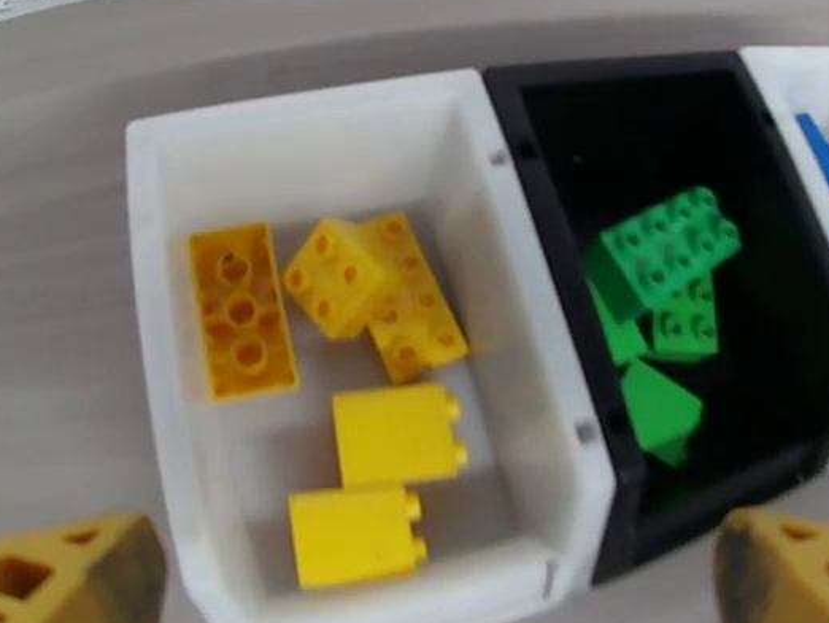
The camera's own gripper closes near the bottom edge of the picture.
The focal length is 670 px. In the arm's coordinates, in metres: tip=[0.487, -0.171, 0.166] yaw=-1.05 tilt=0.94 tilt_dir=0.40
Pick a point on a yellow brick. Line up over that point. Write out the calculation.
Yellow brick: pixel (353, 536)
Going straight down, the gripper lands at: (368, 548)
Offset right in the picture ≈ -0.006 m
Offset up in the picture ≈ 0.004 m
Picture right, in the arm's axes = (cos(yaw), sin(yaw)) = (cos(-1.05), sin(-1.05)) = (0.498, -0.867)
Picture up, in the arm's axes = (-sin(yaw), cos(yaw)) = (0.867, 0.498)
Move = offset right × picture right + offset up × picture up = -0.006 × (0.498, -0.867) + 0.004 × (0.867, 0.498) = (0.000, 0.007) m
Goal = tip + move = (0.487, -0.171) + (0.000, 0.007) = (0.487, -0.164) m
Distance to move = √(0.000² + 0.007²) = 0.007 m
Lined up already (within 0.02 m)? 0.007 < 0.02, so yes
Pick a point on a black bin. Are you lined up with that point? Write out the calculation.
Black bin: pixel (604, 135)
Going straight down, the gripper lands at: (368, 548)
Offset right in the picture ≈ 0.092 m
Offset up in the picture ≈ 0.160 m
Picture right, in the arm's axes = (cos(yaw), sin(yaw)) = (cos(-1.05), sin(-1.05)) = (0.498, -0.867)
Picture up, in the arm's axes = (-sin(yaw), cos(yaw)) = (0.867, 0.498)
Move = offset right × picture right + offset up × picture up = 0.092 × (0.498, -0.867) + 0.160 × (0.867, 0.498) = (0.185, 0.000) m
Goal = tip + move = (0.487, -0.171) + (0.185, 0.000) = (0.672, -0.171) m
Distance to move = √(0.185² + 0.000²) = 0.185 m
Lined up (within 0.02 m)? 0.185 ≥ 0.02, so no
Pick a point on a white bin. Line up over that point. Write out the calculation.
White bin: pixel (512, 528)
Going straight down, the gripper lands at: (368, 548)
Offset right in the picture ≈ 0.057 m
Offset up in the picture ≈ 0.007 m
Picture right, in the arm's axes = (cos(yaw), sin(yaw)) = (cos(-1.05), sin(-1.05)) = (0.498, -0.867)
Picture up, in the arm's axes = (-sin(yaw), cos(yaw)) = (0.867, 0.498)
Move = offset right × picture right + offset up × picture up = 0.057 × (0.498, -0.867) + 0.007 × (0.867, 0.498) = (0.034, -0.046) m
Goal = tip + move = (0.487, -0.171) + (0.034, -0.046) = (0.521, -0.217) m
Distance to move = √(0.034² + (-0.046)²) = 0.057 m
Lined up already (within 0.02 m)? 0.057 ≥ 0.02, so no
